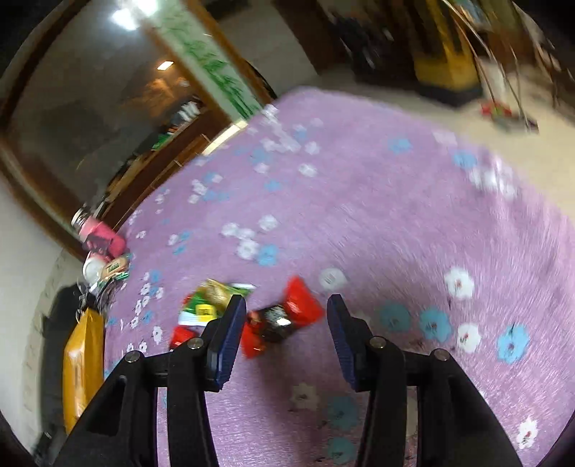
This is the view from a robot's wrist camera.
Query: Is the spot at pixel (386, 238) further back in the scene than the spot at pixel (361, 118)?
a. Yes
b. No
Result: b.
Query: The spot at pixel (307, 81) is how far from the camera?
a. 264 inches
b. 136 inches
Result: b.
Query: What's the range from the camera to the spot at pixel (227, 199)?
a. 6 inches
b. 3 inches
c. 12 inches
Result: c.
